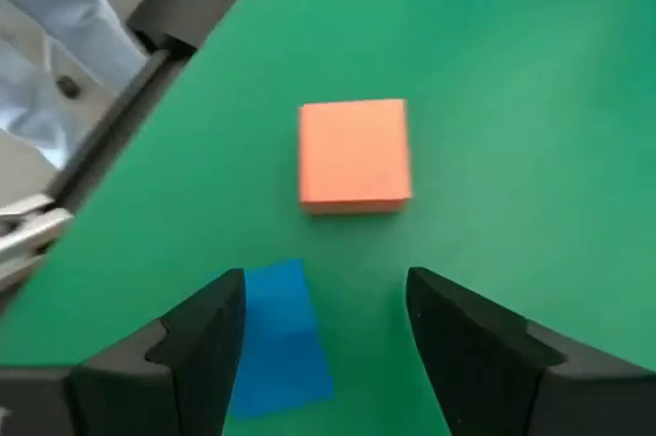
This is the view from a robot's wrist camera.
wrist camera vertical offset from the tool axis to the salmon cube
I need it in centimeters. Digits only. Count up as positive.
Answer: +3.1
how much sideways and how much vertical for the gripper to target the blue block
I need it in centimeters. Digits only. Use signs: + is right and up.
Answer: (-1.1, -1.8)
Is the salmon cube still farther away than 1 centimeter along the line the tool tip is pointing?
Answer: yes
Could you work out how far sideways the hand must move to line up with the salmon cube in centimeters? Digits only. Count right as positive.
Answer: +1.0
